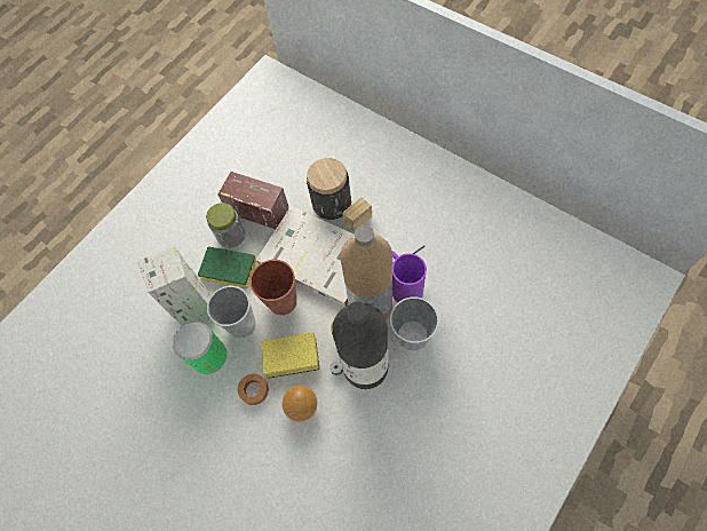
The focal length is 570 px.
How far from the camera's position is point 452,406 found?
1065 mm

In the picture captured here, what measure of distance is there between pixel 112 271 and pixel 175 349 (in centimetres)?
31.3

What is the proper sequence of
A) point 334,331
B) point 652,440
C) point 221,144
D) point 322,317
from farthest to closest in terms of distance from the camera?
point 652,440 → point 221,144 → point 322,317 → point 334,331

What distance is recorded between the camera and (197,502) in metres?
1.02

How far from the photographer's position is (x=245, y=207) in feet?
3.96

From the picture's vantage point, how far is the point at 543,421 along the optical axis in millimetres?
1044

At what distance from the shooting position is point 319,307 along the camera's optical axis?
45.90 inches

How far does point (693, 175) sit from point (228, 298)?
2.887 feet

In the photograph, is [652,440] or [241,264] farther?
[652,440]

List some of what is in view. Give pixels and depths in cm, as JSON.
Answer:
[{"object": "cup", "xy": [232, 310], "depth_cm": 115.0}, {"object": "jar", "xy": [328, 188], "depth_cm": 114.7}, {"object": "book", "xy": [310, 253], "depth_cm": 119.0}, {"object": "box", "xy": [254, 199], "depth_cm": 119.0}]

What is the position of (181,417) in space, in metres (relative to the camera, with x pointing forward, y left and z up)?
(1.087, 0.330, -0.290)

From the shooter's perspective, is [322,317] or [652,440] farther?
[652,440]

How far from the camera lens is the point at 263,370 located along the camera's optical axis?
3.558ft

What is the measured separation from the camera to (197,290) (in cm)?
105.6

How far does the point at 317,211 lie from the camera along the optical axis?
1.23 meters

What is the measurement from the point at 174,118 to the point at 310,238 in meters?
1.48

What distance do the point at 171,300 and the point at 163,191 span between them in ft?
1.23

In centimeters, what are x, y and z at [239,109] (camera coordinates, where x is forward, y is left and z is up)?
(139.8, 27.9, 38.3)
